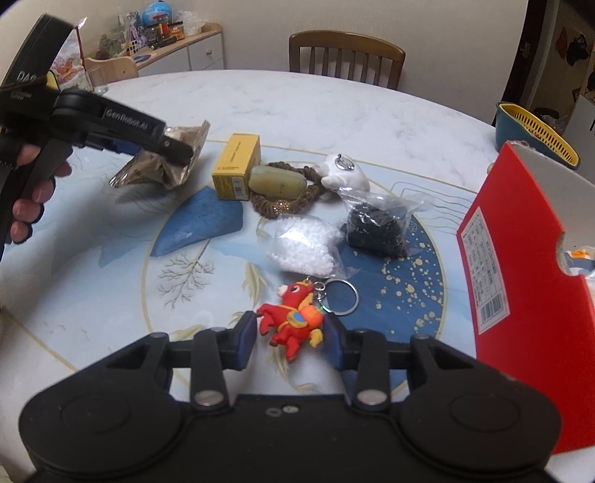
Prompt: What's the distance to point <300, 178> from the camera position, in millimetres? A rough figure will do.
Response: 240

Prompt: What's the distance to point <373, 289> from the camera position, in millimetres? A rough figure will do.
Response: 201

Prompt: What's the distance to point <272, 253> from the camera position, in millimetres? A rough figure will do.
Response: 200

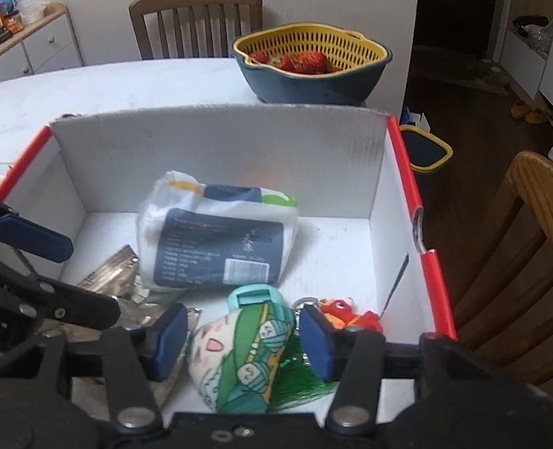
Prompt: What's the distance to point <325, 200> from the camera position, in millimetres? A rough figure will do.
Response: 312

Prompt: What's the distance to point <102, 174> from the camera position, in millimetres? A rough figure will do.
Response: 300

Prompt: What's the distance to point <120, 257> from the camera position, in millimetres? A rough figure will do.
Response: 231

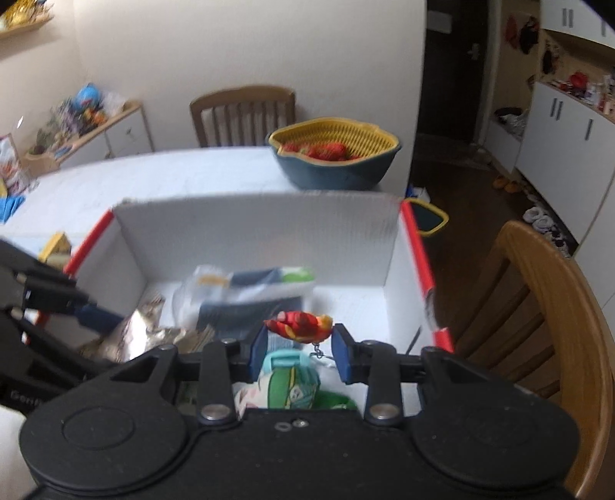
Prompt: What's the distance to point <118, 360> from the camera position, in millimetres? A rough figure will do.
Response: 152

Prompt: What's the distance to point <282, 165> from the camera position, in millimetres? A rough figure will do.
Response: 405

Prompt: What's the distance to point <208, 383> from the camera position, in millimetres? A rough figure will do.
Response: 68

